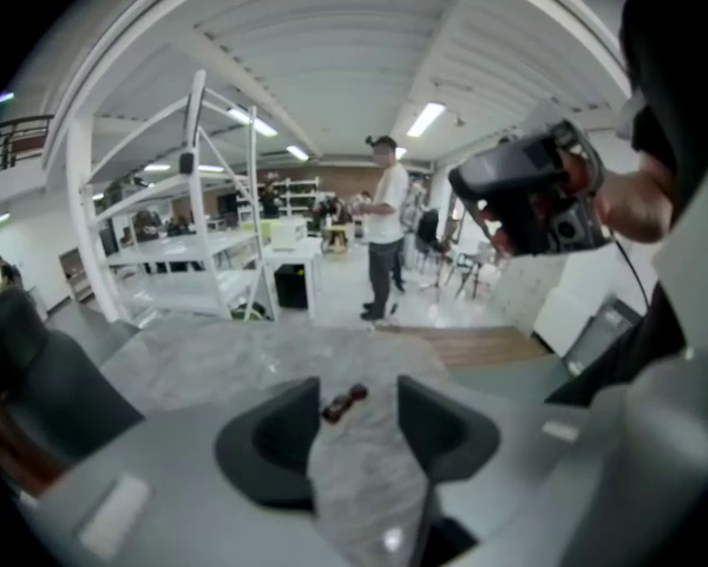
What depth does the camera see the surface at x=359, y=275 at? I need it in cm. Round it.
It's roughly 310 centimeters from the lens.
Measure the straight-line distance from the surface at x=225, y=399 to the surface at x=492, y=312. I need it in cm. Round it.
They're about 297 centimeters apart.
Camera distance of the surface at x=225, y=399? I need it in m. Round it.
0.17 meters or so.
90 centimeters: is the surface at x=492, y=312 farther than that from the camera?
Yes.
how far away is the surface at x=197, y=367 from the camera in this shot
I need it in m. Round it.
I'd say 0.21 meters.
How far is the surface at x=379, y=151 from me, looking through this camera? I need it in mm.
1186 millimeters.
